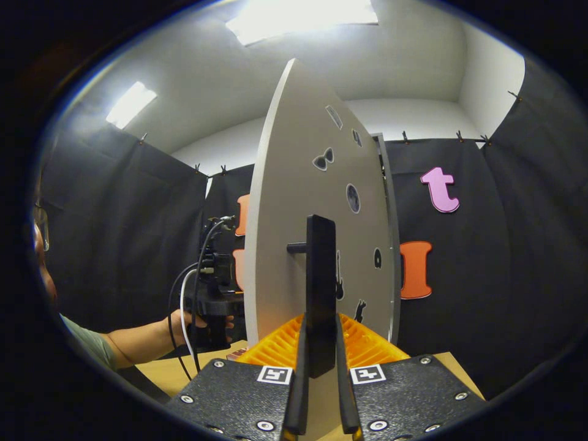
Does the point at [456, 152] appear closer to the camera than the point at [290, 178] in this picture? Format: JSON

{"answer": false}

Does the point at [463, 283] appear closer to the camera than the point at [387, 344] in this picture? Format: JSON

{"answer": false}

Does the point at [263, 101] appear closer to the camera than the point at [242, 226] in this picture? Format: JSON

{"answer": false}

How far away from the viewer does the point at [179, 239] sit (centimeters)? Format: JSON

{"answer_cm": 118.5}

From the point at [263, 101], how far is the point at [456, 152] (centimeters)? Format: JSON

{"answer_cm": 212.0}

